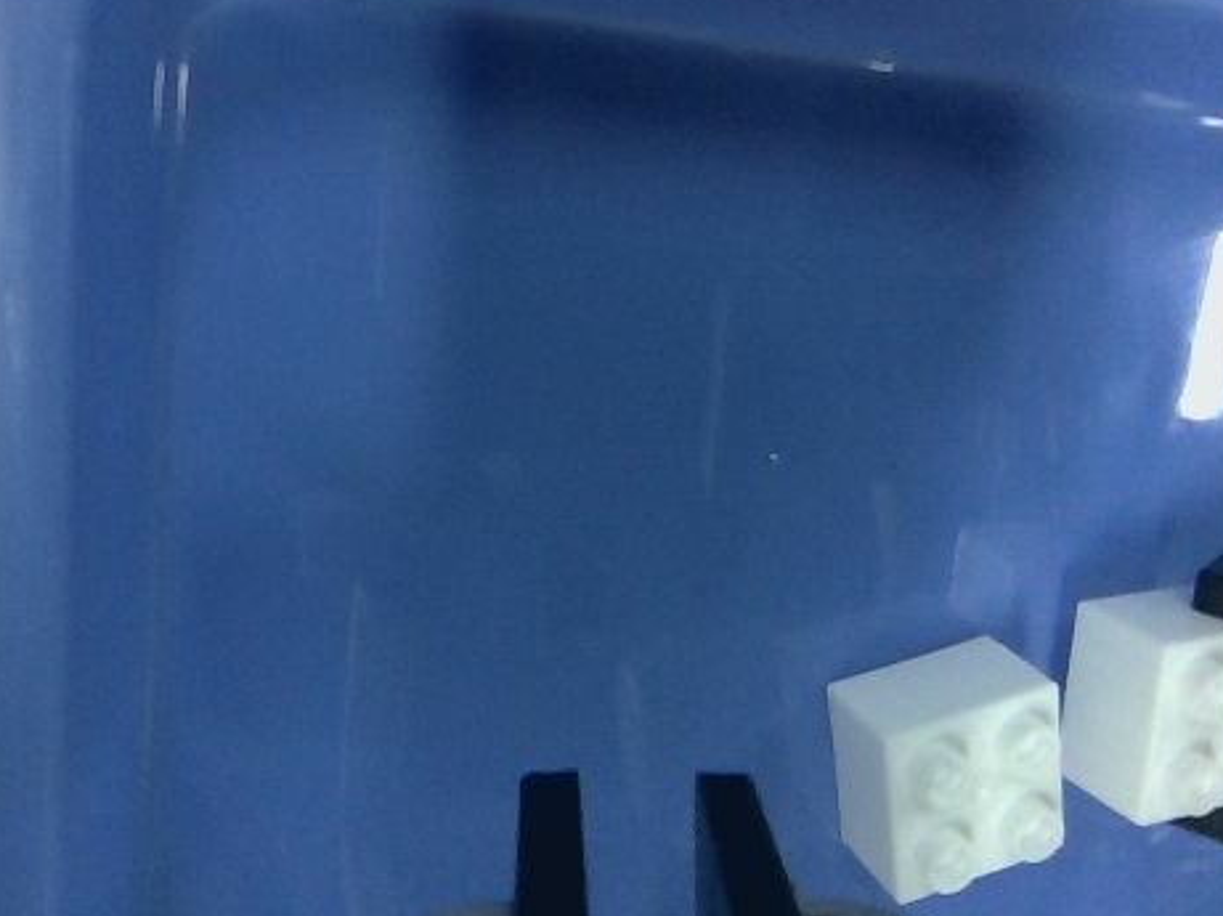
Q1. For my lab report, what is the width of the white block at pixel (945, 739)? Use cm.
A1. 3.7

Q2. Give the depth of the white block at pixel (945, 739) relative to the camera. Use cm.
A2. 19.5

